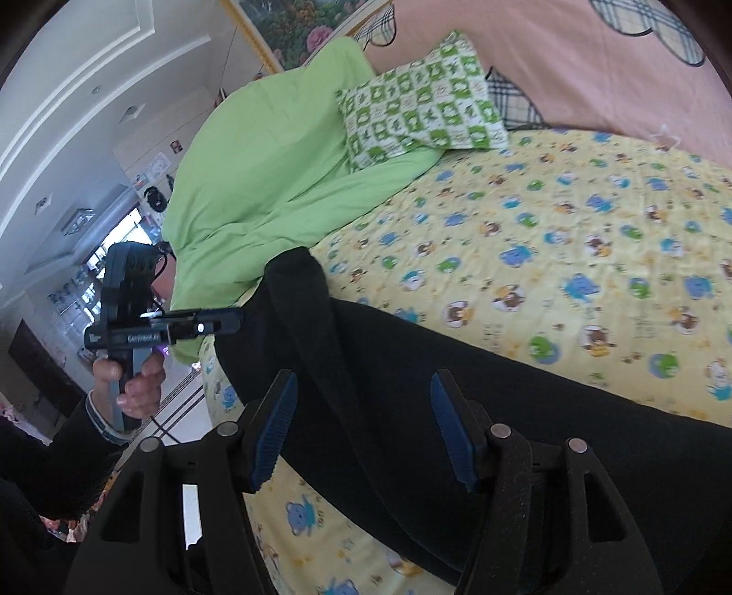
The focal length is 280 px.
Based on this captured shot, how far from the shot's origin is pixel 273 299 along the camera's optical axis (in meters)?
0.364

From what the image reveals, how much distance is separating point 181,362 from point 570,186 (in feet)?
2.450

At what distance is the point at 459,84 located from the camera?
14.69 inches

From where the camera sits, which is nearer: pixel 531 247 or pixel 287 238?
pixel 531 247

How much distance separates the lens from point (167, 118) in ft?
6.325

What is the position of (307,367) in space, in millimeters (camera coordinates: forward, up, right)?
(272, -64, -56)

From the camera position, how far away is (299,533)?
0.161 m

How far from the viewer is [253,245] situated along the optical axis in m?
0.555

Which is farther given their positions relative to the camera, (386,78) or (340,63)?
(340,63)

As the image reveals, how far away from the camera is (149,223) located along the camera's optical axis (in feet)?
7.640

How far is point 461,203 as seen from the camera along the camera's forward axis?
14.57 inches

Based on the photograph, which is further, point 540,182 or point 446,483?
point 540,182

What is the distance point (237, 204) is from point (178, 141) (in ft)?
8.649

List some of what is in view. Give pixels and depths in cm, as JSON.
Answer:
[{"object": "yellow bedsheet", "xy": [572, 238], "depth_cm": 23.1}]

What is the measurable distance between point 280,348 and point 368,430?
0.158 m

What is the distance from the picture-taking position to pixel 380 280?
0.350 meters

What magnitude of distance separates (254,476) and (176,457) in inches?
1.06

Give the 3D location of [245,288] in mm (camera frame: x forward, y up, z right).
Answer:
(521, 28, -232)
